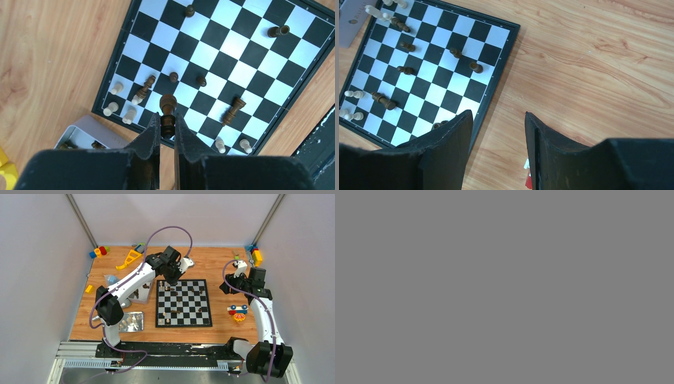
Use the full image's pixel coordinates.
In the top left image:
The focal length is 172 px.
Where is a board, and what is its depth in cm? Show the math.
Location: (237, 51)
Edge pixels: (118, 39), (304, 86)
Size in pixels = √((304 - 118)² + (86 - 39)²) = 192 px
Physical size ≈ 31.9 cm
Depth = focal length × physical size / size in pixels = 172 × 31.9 / 192 = 28.6 cm
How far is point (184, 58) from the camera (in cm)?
28.1
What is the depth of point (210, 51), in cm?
27.6
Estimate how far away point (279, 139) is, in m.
0.332
